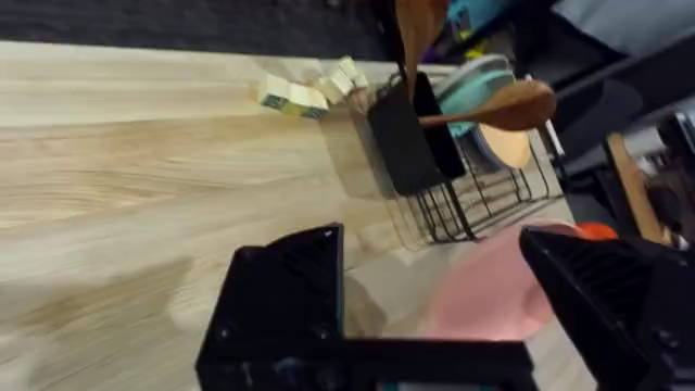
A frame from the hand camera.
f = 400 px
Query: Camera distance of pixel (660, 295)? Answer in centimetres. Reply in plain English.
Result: Looks like 13.5 centimeters.
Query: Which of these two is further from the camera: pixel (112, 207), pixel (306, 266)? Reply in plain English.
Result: Pixel (112, 207) is farther.
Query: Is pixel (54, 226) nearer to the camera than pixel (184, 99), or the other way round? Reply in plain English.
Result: Pixel (54, 226) is closer to the camera.
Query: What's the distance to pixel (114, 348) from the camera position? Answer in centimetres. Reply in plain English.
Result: That's 35.8 centimeters.
